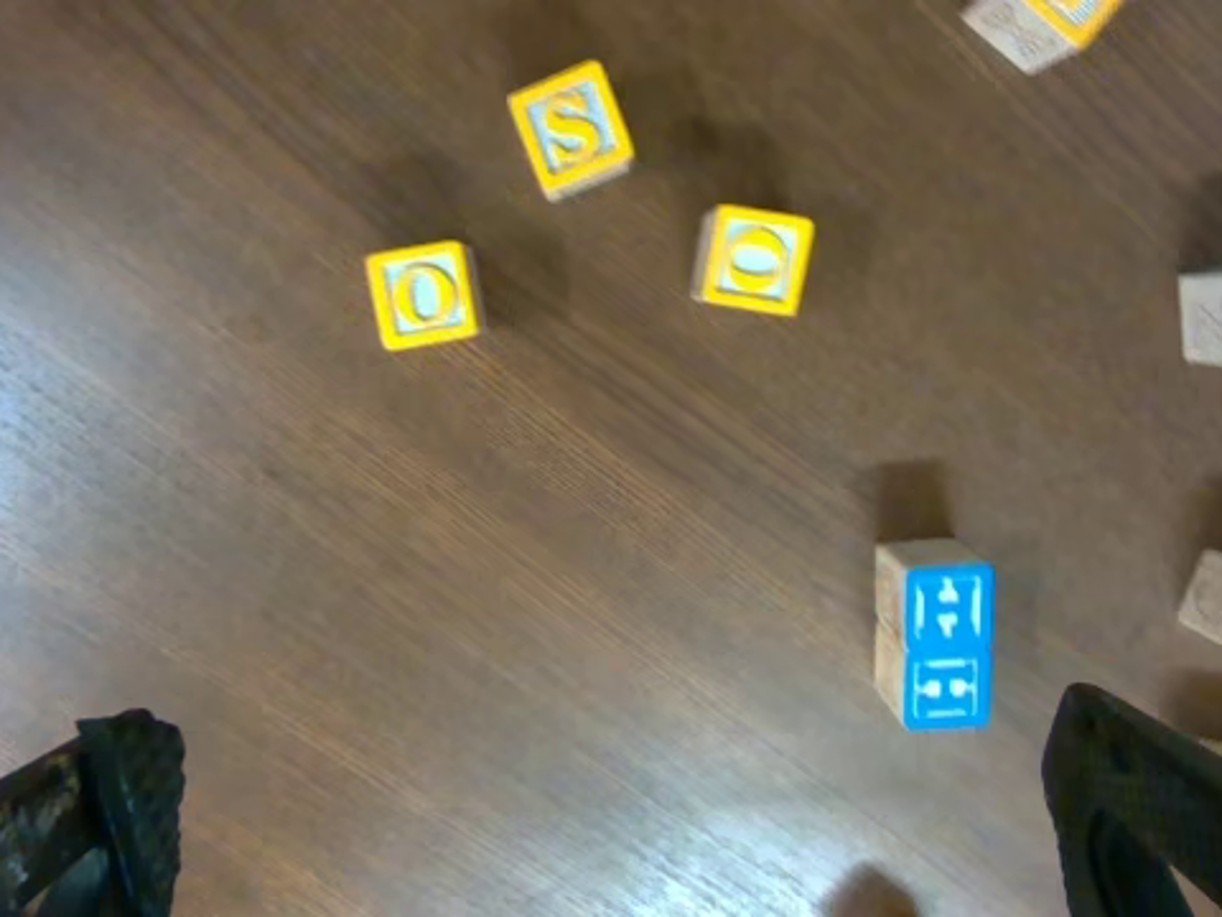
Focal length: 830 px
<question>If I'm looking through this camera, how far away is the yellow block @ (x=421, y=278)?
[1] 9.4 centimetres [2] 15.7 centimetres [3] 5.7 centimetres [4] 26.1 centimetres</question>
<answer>4</answer>
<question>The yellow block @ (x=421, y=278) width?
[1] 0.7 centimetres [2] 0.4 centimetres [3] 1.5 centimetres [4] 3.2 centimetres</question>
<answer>4</answer>
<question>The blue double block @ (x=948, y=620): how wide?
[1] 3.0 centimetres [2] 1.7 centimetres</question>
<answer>1</answer>
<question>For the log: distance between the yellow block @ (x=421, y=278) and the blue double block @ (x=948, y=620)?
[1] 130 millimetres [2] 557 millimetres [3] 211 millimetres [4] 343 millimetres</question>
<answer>3</answer>
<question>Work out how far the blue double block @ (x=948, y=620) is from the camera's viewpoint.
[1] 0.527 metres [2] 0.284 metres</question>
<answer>2</answer>
